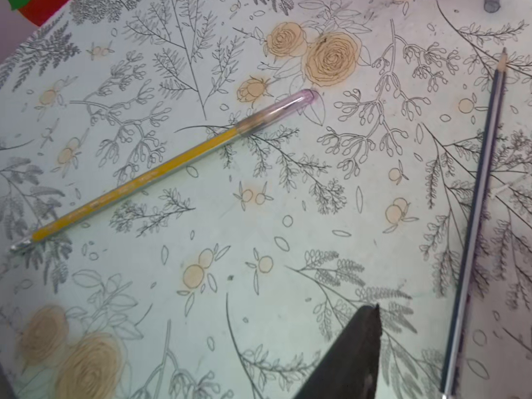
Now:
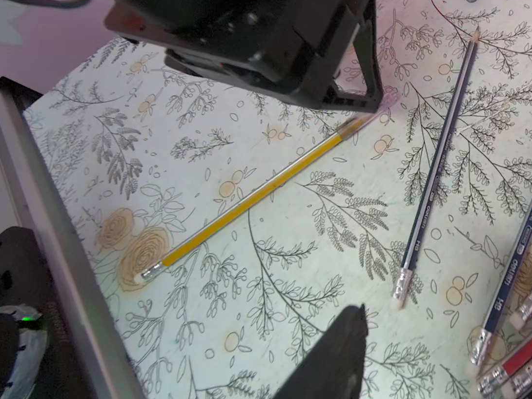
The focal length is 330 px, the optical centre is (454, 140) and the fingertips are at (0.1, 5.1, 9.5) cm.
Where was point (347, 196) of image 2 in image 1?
[357, 285]
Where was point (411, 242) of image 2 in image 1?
[451, 352]
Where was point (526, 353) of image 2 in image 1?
out of view
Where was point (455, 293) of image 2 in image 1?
out of view
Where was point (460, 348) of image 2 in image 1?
out of view
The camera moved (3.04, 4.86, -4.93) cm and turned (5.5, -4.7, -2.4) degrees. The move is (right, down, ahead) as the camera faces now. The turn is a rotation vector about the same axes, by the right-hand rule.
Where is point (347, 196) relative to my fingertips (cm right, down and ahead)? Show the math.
Match in image 1: (357, 285)
Lens distortion: small
With the camera's turn undone = (357, 285) rotated by (-5.5, 4.7, 2.4) degrees = (375, 317)
Disparity in y = 317 - 196 = 121 px
Pixels from centre = 317 - 140 = 177 px
Depth = (focal length * move down - pixels from centre * move ahead) / disparity = (330 * 4.86 - 177 * (-4.93)) / 121 = (1603.8 - (-872.61)) / 121 = 2476.41 / 121 = 20.5 cm
Right of the camera ~ -6.6 cm
Down from the camera ~ 3.3 cm
From the fingertips = (right, down, depth) - fingertips = (-6.6, 3.3, 20.5) - (0.1, 5.1, 9.5) = (-6.7, -1.8, 11.0) cm
Would the fingertips close on that exact spot? no
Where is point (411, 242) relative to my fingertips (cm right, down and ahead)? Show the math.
Match in image 1: (451, 352)
Lens distortion: small
With the camera's turn undone = (451, 352) rotated by (-5.5, 4.7, 2.4) degrees = (469, 400)
Disparity in y = 400 - 242 = 158 px
Pixels from centre = 400 - 140 = 260 px
Depth = (focal length * move down - pixels from centre * move ahead) / disparity = (330 * 4.86 - 260 * (-4.93)) / 158 = (1603.8 - (-1281.8)) / 158 = 2885.6 / 158 = 18.3 cm
Right of the camera ~ -2.4 cm
Down from the camera ~ 5.3 cm
From the fingertips = (right, down, depth) - fingertips = (-2.4, 5.3, 18.3) - (0.1, 5.1, 9.5) = (-2.5, 0.2, 8.8) cm
Would the fingertips close on that exact spot? no
